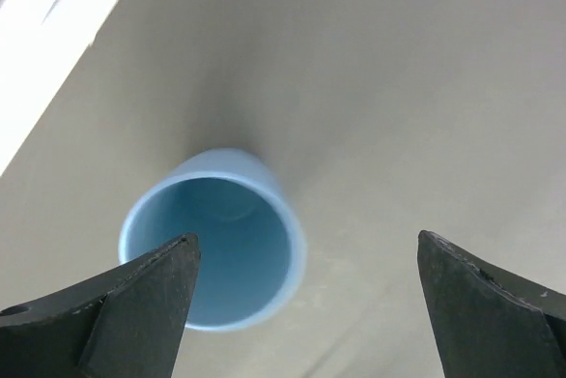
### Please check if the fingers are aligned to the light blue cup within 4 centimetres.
no

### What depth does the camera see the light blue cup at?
24.9 centimetres

